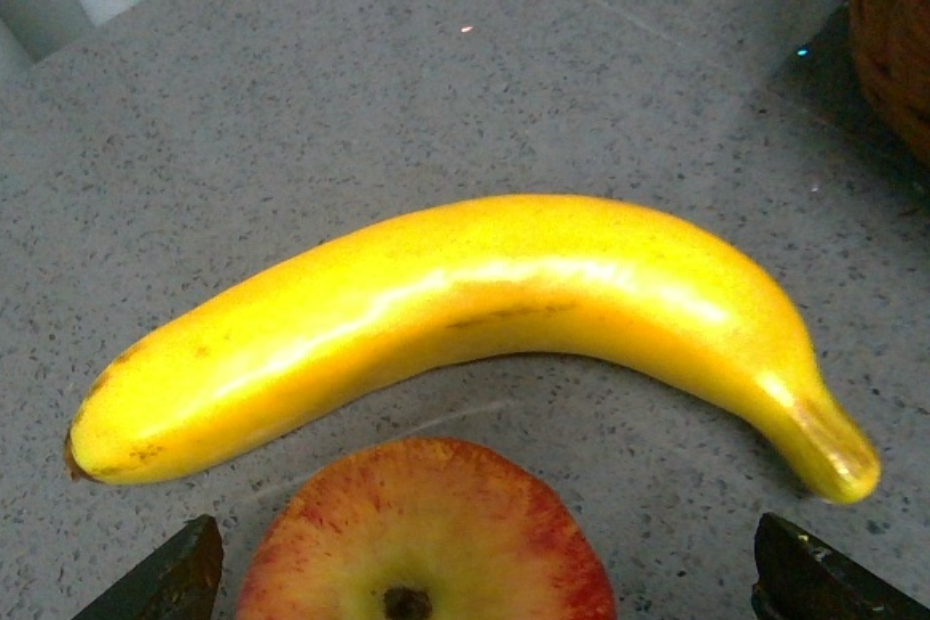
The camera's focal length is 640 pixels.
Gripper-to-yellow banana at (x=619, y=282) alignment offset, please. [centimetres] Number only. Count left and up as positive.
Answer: [-3.7, 1.8]
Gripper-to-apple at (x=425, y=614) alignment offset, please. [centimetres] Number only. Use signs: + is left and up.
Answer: [0.8, -0.7]
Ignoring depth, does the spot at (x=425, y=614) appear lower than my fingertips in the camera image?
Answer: yes
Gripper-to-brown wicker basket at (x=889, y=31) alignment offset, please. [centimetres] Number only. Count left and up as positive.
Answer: [-12.0, 6.8]
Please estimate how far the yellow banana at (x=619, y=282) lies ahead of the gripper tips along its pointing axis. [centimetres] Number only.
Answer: 6.1
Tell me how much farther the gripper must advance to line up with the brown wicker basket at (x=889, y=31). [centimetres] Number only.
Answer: 12.2
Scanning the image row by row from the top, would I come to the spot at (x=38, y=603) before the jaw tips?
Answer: no
